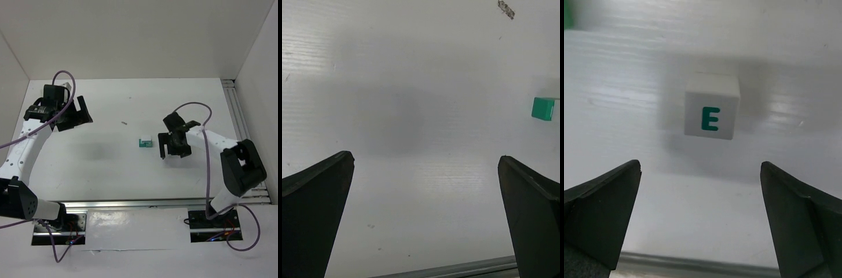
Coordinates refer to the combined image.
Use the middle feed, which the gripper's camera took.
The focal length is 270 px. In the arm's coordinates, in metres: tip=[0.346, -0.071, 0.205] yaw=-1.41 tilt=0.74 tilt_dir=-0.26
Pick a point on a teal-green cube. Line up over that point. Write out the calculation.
Teal-green cube: at (543, 108)
Going straight down, the gripper lands at: (375, 111)
Gap right in the picture ~ 0.232 m
Gap up in the picture ~ -0.004 m
Picture right, in the arm's axes = (cos(yaw), sin(yaw)) = (cos(-1.41), sin(-1.41)) = (0.160, -0.987)
Picture up, in the arm's axes = (-sin(yaw), cos(yaw)) = (0.987, 0.160)
Move = gap right * picture right + gap up * picture up = 0.232 * (0.160, -0.987) + (-0.004) * (0.987, 0.160) = (0.033, -0.230) m
Target = tip + move = (0.346, -0.071) + (0.033, -0.230) = (0.379, -0.301) m
Distance to move = sqrt(0.033**2 + (-0.230)**2) = 0.232 m
Already lined up (within 0.02 m)? 0.232 >= 0.02, so no
